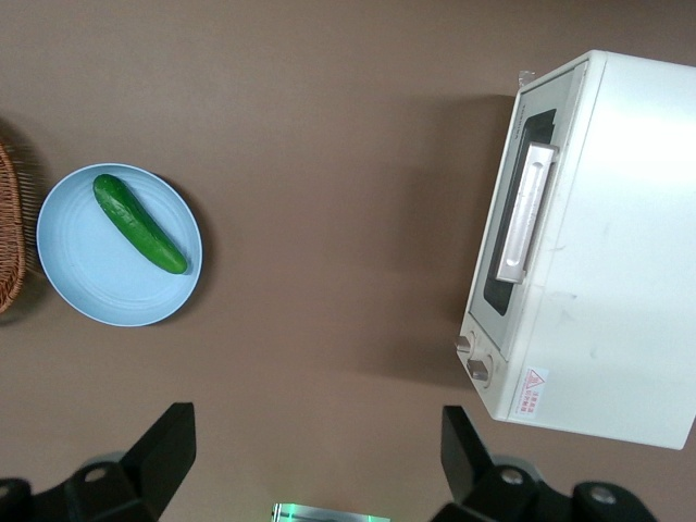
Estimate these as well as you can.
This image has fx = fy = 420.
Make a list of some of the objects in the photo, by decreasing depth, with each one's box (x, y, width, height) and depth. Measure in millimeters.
1. light blue plate: [37, 163, 165, 163], 589 mm
2. brown wicker basket: [0, 142, 26, 171], 569 mm
3. green cucumber: [92, 174, 96, 100], 537 mm
4. white toaster oven: [457, 51, 239, 398], 399 mm

